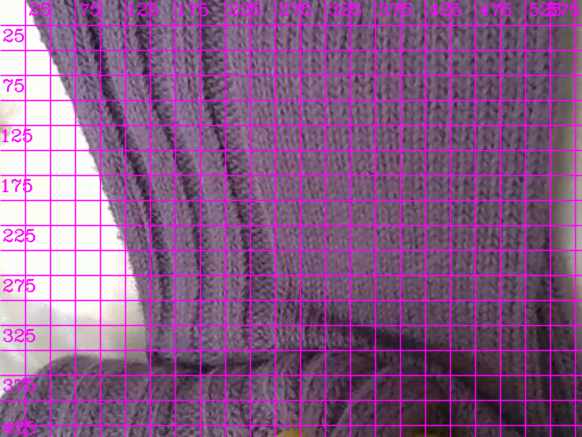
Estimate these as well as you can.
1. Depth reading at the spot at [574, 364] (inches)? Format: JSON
{"answer_in": 3.2}
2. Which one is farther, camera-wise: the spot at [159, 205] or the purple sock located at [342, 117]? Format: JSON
{"answer": "spot at [159, 205]"}
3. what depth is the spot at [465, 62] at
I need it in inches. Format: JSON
{"answer_in": 2.9}
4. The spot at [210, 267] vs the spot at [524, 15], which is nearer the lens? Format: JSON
{"answer": "spot at [524, 15]"}
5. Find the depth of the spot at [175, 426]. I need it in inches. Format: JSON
{"answer_in": 4.1}
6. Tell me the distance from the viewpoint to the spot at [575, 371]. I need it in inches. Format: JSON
{"answer_in": 3.2}
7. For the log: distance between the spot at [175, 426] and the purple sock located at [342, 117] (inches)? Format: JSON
{"answer_in": 2.3}
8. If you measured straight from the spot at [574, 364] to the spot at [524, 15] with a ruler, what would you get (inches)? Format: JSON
{"answer_in": 1.8}
